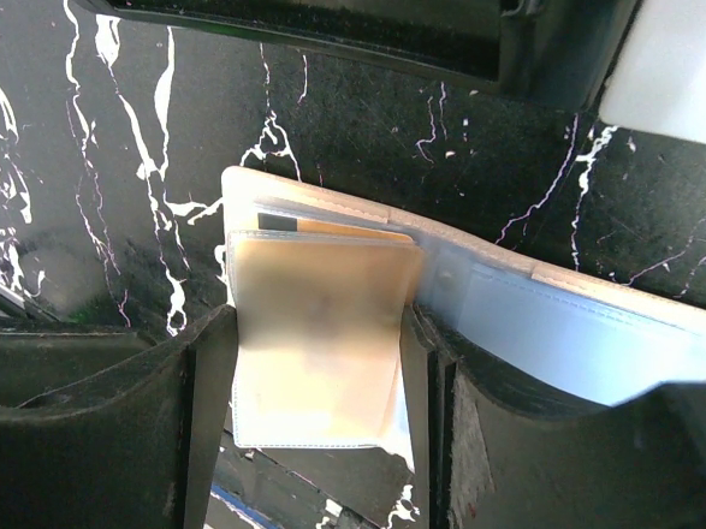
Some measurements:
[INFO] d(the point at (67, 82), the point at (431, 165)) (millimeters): 149
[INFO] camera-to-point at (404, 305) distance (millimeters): 141
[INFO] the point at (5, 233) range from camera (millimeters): 268
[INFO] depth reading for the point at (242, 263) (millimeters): 134
